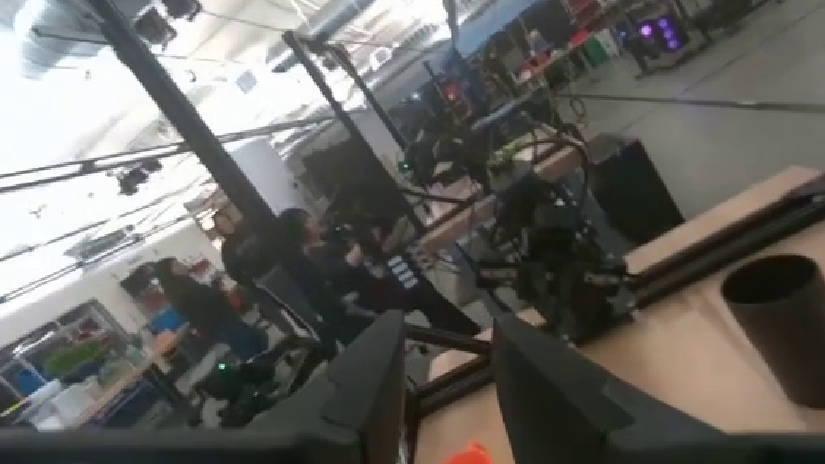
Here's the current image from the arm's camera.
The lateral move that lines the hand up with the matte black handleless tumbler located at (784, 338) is 31.7 centimeters right.
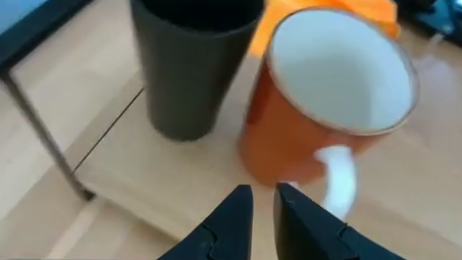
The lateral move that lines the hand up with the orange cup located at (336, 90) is 4.6 centimeters right.
